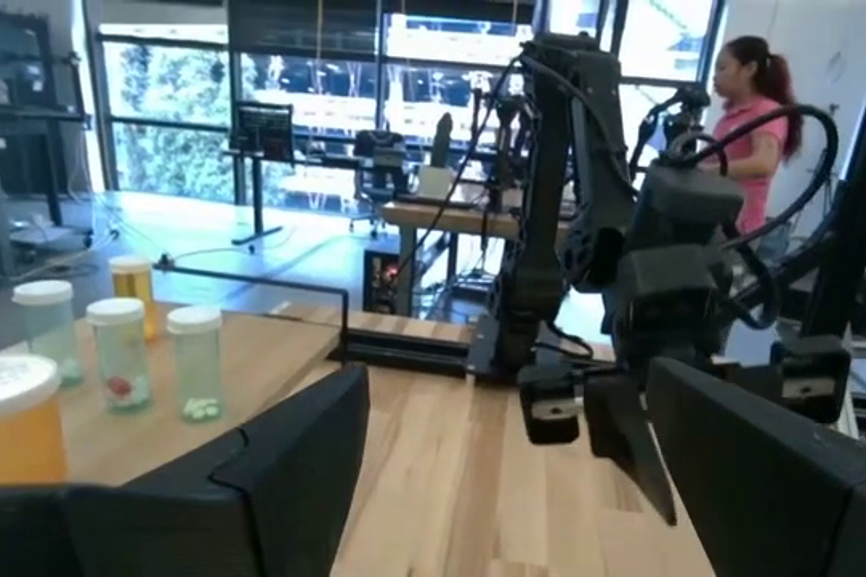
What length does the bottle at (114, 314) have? 6.5 centimetres.
